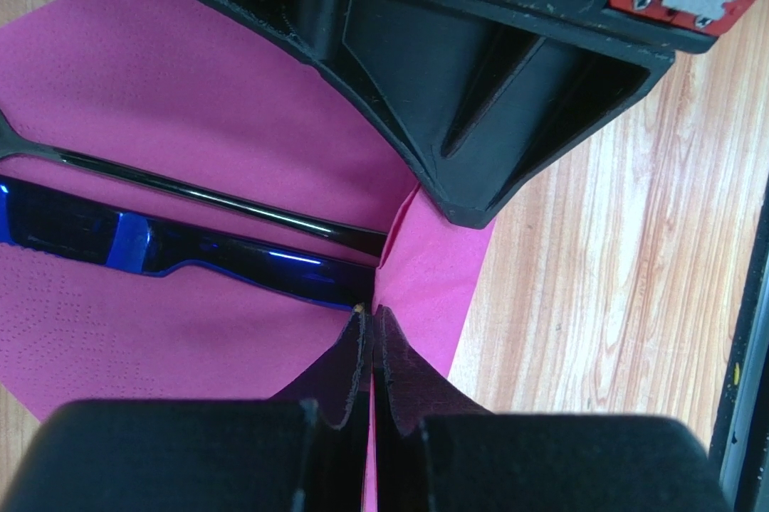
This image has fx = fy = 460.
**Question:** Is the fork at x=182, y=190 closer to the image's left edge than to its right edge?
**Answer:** yes

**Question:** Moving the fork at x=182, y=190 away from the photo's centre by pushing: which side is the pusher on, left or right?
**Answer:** right

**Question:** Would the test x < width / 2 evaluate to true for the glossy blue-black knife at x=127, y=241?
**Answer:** yes

